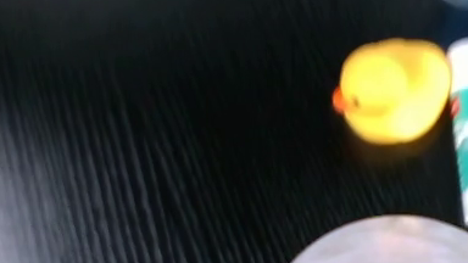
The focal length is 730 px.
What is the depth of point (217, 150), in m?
0.337
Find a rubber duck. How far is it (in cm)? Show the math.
Pixel: (391, 94)
Endpoints: (334, 91), (449, 91)
Size in the image = 449 - 334 = 115 px
Real size ≈ 5.1 cm
Distance from the camera = focal length × real size / size in the image = 730 × 5.1 / 115 = 32.4 cm
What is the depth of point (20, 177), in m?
0.348
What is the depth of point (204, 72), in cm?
34.7
